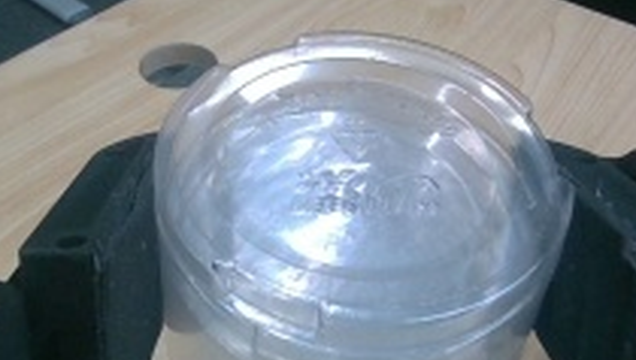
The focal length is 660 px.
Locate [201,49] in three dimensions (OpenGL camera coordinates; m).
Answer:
(-0.078, 0.086, -0.430)

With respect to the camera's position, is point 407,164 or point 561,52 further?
point 561,52

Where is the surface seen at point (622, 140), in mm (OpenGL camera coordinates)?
(177, 23, -392)

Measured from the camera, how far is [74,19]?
1.479 metres

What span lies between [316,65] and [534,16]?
423 mm

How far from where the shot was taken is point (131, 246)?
81 mm

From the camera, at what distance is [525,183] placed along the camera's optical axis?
0.092 metres

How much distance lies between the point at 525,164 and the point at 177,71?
0.345 metres

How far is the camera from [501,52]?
0.451 meters

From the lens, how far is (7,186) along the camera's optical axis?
0.331 metres

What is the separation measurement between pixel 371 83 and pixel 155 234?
4.2cm

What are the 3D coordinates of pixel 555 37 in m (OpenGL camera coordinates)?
(0.167, 0.101, -0.470)

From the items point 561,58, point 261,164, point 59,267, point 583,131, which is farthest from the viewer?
point 561,58

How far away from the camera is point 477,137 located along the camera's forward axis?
9.7cm

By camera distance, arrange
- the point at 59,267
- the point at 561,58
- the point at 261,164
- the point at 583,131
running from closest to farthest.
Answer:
1. the point at 59,267
2. the point at 261,164
3. the point at 583,131
4. the point at 561,58

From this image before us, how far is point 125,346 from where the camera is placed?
8.0 centimetres

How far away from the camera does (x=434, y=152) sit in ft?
0.313

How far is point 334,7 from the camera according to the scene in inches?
18.94

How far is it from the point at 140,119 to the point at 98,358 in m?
0.316

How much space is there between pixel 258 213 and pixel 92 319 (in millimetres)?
24

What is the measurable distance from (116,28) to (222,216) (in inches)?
15.42

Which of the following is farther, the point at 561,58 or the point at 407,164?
the point at 561,58
